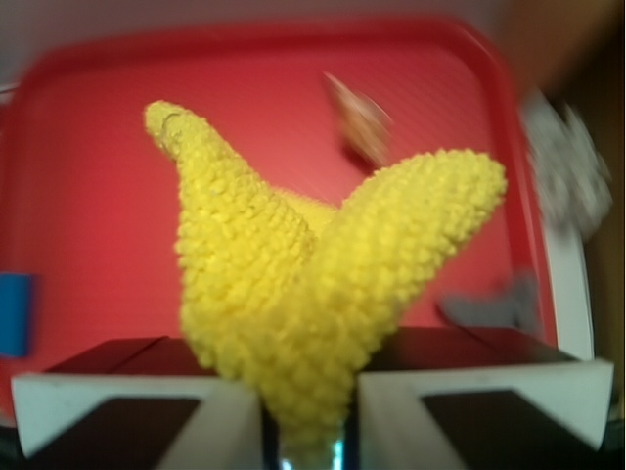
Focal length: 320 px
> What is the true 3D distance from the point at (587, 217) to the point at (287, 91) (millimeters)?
About 226 millimeters apart.
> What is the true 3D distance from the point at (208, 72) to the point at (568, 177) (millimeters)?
About 269 millimeters apart.
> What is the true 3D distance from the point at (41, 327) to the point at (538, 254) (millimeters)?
About 348 millimeters apart.
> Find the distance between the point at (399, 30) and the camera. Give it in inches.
Approximately 9.5 inches.
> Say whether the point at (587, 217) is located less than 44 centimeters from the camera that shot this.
yes
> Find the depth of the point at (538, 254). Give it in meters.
The point at (538, 254) sits about 0.202 meters away.
